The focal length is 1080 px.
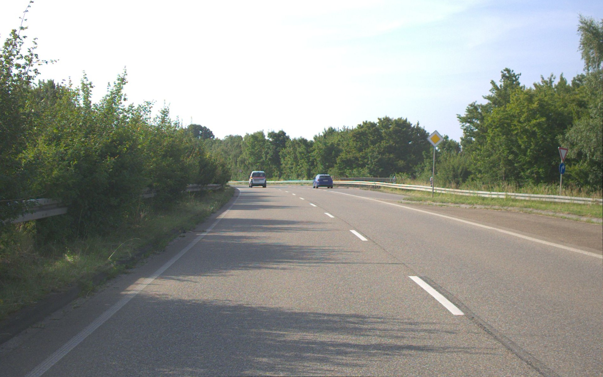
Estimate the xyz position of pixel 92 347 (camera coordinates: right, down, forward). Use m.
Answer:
(-1.76, 1.37, 9.15)

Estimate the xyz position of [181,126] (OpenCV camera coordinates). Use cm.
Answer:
(-365, -180, 3348)

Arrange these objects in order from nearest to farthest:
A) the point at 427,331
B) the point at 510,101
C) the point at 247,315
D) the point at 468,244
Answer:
the point at 427,331, the point at 247,315, the point at 468,244, the point at 510,101

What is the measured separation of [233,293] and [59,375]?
531cm

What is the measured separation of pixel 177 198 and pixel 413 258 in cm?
1613

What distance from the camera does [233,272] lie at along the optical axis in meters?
15.5

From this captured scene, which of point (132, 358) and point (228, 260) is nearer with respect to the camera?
point (132, 358)

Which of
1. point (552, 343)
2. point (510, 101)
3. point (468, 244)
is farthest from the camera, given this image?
point (510, 101)

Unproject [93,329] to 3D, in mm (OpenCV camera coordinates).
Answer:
(-1923, 1346, 10054)

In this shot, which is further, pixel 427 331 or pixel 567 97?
pixel 567 97

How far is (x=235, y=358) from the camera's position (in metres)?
8.56

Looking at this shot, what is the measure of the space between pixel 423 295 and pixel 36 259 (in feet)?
17.9

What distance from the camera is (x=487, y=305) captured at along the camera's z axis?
12.0 metres

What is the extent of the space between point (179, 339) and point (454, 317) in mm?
2986

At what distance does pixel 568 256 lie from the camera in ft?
60.5

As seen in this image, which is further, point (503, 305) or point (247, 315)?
point (503, 305)

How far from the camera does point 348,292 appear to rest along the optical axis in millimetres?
13215

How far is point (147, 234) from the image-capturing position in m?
20.5

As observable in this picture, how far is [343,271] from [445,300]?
3.61 metres

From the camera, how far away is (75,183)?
16.8 meters

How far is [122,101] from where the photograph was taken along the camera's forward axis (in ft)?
62.5

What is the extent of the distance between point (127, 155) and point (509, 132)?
4721cm

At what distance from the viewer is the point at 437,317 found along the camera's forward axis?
10.9 metres
